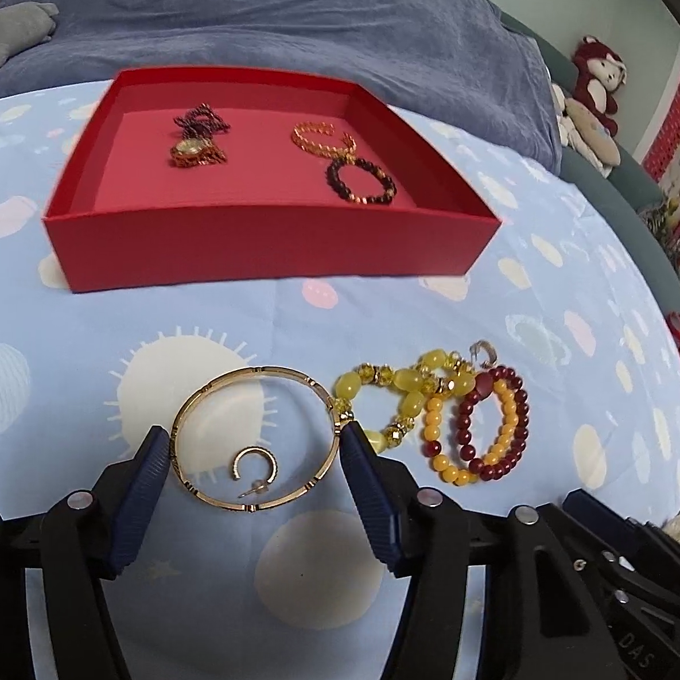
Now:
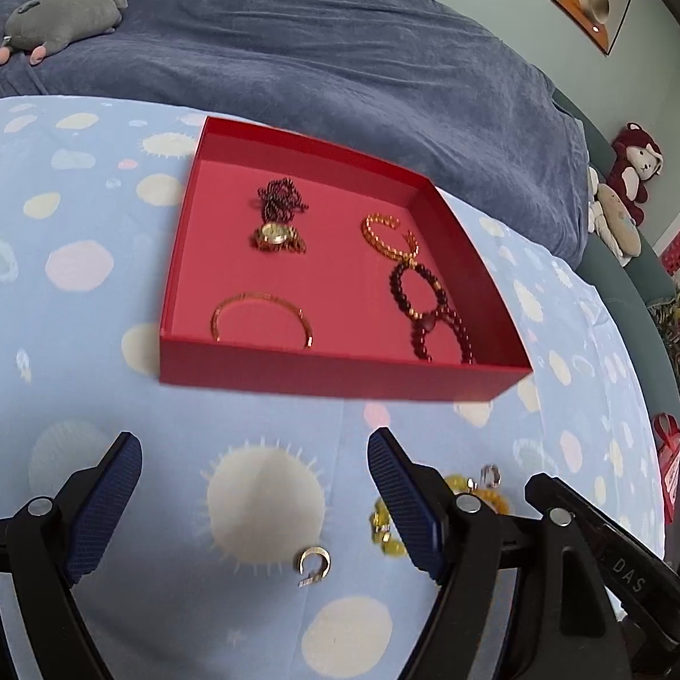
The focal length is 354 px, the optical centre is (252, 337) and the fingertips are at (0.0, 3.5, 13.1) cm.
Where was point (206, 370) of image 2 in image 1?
[111, 259]
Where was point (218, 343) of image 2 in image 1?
[114, 212]
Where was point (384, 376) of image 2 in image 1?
[315, 232]
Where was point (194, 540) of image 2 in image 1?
[105, 447]
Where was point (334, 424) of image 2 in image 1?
[265, 303]
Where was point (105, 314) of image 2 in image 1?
[26, 248]
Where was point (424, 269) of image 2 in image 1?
[365, 162]
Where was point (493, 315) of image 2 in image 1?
[444, 180]
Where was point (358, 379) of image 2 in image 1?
[287, 242]
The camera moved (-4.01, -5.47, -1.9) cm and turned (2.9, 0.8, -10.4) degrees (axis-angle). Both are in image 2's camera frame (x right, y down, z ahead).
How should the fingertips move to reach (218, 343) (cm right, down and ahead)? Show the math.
Match in image 1: (114, 212)
Lens distortion: too large to triangulate
Depth ~ 14.7 cm
Right of the camera = (x - centre x) * depth / focal length = (218 - 252) * 14.7 / 354 = -1.4 cm
Down from the camera = (y - centre y) * depth / focal length = (343 - 337) * 14.7 / 354 = 0.2 cm
Offset = (right, down, depth) - fingertips = (-1.4, 0.2, 14.7) - (0.0, 3.5, 13.1) = (-1.4, -3.3, 1.6) cm
If I closed now, would that point be between the fingertips? no
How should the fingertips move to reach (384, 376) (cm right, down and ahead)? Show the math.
Match in image 1: (315, 232)
Lens distortion: small
With the camera's turn undone = (315, 232) rotated by (-2.9, -0.8, 10.4) degrees = (325, 264)
Disparity in y = 264 - 376 = -112 px
Pixels from centre = 264 - 337 = -73 px
Depth = (focal length * move down - pixels from centre * move ahead) / disparity = (354 * (-5.47) - (-73) * (-1.9)) / (-112) = (-1936.38 - 138.7) / (-112) = -2075.08 / (-112) = 18.5 cm
Right of the camera ~ 7.3 cm
Down from the camera ~ 2.2 cm
Offset = (right, down, depth) - fingertips = (7.3, 2.2, 18.5) - (0.0, 3.5, 13.1) = (7.3, -1.3, 5.4) cm
If I closed now, would that point be between the fingertips? no
